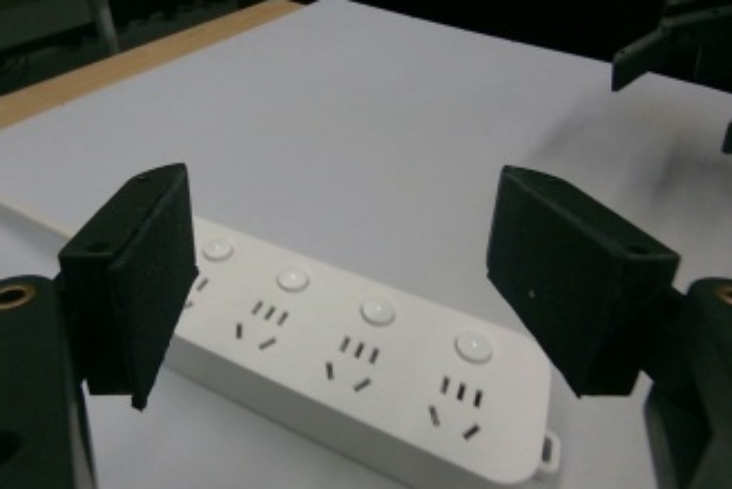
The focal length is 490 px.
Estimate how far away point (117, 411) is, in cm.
21.2
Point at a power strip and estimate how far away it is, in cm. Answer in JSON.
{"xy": [396, 378], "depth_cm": 19.3}
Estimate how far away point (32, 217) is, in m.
0.294
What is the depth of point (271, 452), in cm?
20.0
